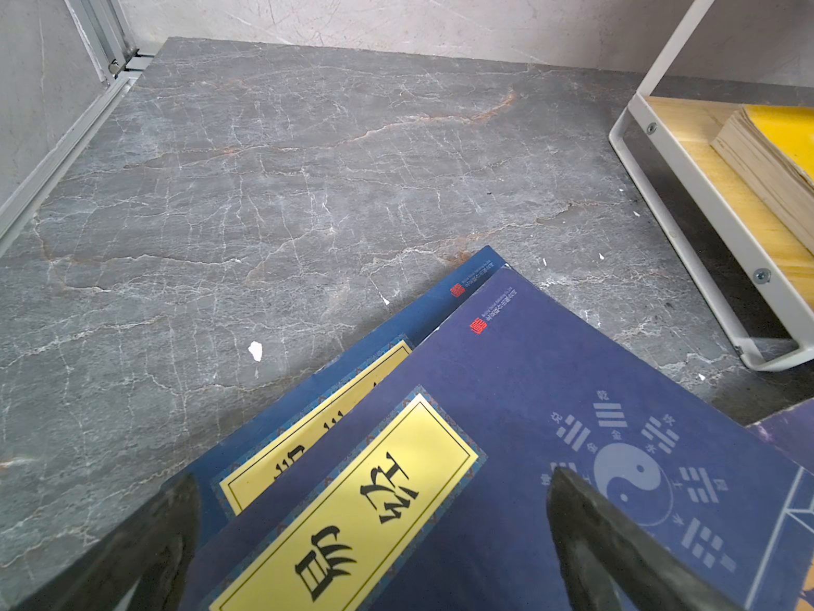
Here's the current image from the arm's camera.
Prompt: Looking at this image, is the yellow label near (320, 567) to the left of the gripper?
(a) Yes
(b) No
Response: (a)

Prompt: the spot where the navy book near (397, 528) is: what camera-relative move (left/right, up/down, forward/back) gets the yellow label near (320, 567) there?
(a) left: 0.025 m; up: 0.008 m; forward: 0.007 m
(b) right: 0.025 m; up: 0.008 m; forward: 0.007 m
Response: (b)

